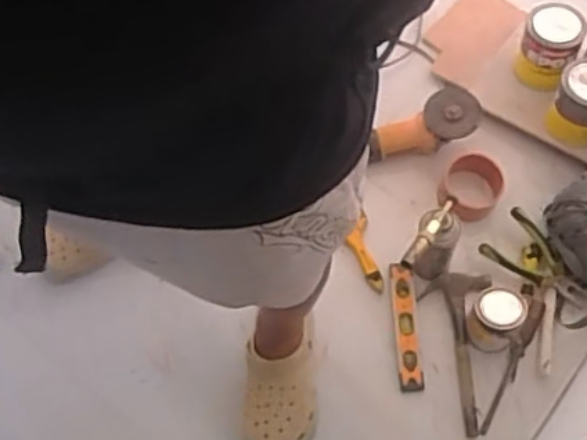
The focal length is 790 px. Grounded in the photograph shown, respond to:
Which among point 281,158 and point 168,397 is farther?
point 168,397

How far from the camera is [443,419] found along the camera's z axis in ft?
4.085

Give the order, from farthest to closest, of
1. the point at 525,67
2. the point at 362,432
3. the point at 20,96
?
the point at 525,67 → the point at 362,432 → the point at 20,96

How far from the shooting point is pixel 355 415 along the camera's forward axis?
4.160 feet

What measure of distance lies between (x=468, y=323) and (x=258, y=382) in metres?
0.352

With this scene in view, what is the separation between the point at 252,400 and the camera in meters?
1.220

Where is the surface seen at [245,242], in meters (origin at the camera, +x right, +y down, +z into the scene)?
(-0.033, 0.016, 0.542)

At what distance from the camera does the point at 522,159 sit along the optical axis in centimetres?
143.4

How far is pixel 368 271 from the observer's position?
4.363 ft

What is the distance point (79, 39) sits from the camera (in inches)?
18.28

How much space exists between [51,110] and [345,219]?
23.9 cm

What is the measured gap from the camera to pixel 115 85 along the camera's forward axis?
474 mm

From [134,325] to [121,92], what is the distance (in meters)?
0.933

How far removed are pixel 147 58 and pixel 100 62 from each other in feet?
0.090

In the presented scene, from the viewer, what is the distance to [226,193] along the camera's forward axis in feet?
1.606

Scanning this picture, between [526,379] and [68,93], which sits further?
[526,379]

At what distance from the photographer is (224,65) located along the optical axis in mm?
481

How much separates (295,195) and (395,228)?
0.900m

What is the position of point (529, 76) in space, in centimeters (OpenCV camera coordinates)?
(42.9, -26.0, 140.9)

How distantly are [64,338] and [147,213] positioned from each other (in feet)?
3.024

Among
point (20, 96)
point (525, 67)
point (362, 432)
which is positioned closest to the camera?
point (20, 96)

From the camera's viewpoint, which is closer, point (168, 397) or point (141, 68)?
point (141, 68)

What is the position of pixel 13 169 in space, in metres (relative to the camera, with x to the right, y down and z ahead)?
(-0.159, -0.029, 0.453)
